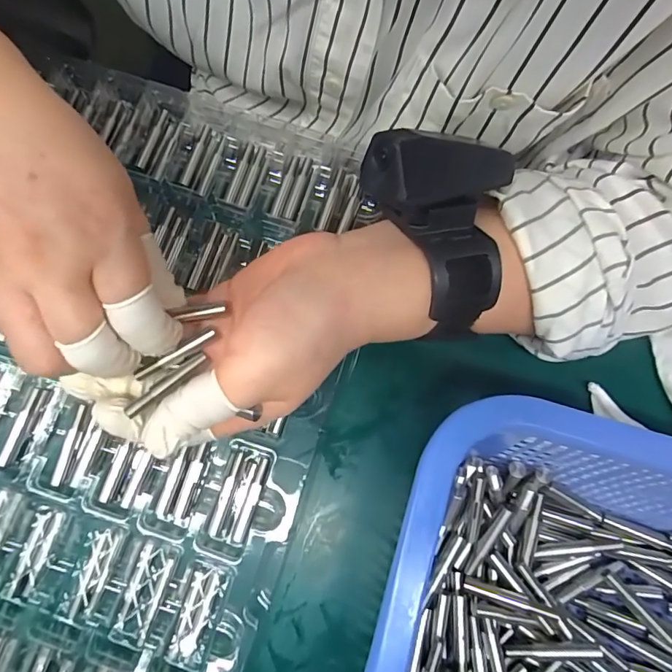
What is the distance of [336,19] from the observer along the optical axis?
0.248 m

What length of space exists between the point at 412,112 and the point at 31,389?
263 mm

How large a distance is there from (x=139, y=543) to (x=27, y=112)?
0.683 ft

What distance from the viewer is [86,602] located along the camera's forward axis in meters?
0.235

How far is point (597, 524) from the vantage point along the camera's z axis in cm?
25.4

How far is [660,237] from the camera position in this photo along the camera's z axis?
0.761ft

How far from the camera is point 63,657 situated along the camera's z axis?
0.756ft

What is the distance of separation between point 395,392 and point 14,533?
0.714 feet

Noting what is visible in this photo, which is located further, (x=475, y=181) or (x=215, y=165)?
(x=215, y=165)

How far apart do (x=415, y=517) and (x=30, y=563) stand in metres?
0.203

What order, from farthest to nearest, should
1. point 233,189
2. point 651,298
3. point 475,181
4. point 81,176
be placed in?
point 233,189
point 651,298
point 475,181
point 81,176

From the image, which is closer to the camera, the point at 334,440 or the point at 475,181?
the point at 475,181

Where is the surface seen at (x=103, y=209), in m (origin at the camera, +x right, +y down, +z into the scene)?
(-0.087, -0.048, 0.171)

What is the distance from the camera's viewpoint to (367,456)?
0.265 m

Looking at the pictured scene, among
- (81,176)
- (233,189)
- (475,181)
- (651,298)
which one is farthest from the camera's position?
(233,189)

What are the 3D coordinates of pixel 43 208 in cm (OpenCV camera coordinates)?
(-10.5, -4.6, 16.2)

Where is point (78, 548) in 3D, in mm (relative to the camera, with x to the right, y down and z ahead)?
(-135, 111, 240)

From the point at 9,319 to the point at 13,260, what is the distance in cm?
2.3

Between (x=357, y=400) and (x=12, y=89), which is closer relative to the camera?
(x=12, y=89)

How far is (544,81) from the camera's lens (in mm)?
228

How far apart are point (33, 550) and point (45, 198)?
18.7cm

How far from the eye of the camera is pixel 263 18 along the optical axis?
0.877 feet

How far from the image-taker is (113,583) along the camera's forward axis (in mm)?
238
